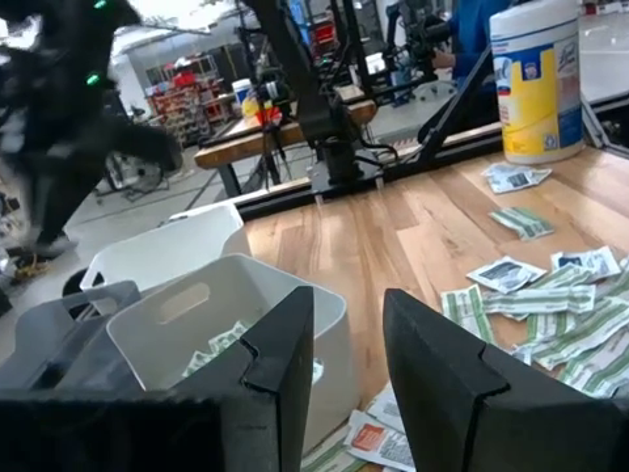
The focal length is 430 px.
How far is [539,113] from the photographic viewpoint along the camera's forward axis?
556 mm

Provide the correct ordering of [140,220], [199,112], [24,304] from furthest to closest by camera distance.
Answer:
[199,112], [140,220], [24,304]

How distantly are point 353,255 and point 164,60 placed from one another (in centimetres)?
436.6

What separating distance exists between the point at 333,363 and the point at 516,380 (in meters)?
0.212

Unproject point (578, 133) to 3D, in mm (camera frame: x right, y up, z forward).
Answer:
(359, 140, 573)

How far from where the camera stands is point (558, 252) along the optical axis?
38.6cm

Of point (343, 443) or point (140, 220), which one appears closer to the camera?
point (343, 443)

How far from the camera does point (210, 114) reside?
4.340 meters

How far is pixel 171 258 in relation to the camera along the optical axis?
536mm

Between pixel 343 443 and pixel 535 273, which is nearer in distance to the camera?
pixel 343 443

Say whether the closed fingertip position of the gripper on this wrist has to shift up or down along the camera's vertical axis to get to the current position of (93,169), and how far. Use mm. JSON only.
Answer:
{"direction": "up", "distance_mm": 72}

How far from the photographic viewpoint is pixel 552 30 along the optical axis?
0.507 metres

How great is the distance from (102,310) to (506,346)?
0.378 meters

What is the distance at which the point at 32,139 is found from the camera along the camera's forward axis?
1.027 feet

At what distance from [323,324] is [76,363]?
235mm

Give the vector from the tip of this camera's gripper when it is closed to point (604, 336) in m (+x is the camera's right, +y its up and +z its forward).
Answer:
(0.184, -0.047, 0.172)

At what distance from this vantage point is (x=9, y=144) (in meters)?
0.313

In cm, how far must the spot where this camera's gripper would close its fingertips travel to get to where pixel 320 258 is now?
41.4

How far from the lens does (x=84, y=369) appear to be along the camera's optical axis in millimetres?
379

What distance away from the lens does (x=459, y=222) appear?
0.502 meters

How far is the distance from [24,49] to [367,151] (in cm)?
55.5

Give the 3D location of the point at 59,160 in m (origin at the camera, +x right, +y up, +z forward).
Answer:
(-0.192, 0.057, 0.319)

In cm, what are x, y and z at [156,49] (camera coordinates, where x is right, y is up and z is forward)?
(-155.1, 183.2, 417.0)

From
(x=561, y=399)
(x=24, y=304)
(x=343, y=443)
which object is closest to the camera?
(x=561, y=399)

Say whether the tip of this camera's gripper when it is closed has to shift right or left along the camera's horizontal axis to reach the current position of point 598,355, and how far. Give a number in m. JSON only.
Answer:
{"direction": "right", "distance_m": 0.173}

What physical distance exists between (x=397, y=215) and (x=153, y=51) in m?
4.364
